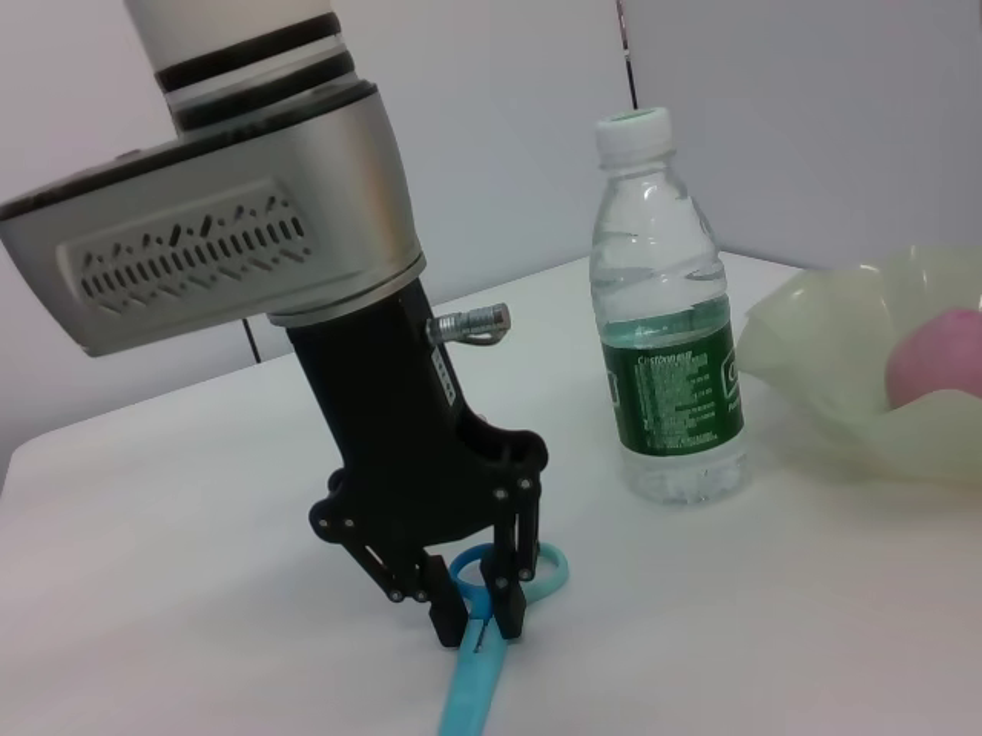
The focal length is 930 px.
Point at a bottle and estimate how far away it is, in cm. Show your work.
Location: (655, 267)
Edge pixels: (638, 110), (685, 503)
Size in the image = sqrt((685 - 638)^2 + (503 - 110)^2) = 396 px
Physical size: about 17.9 cm
Distance from the camera = focal length * physical size / size in the image = 930 * 17.9 / 396 = 42.0 cm
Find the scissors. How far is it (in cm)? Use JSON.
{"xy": [482, 647], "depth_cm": 36.2}
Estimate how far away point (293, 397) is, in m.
0.71
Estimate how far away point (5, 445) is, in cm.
76.7
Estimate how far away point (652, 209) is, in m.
0.40
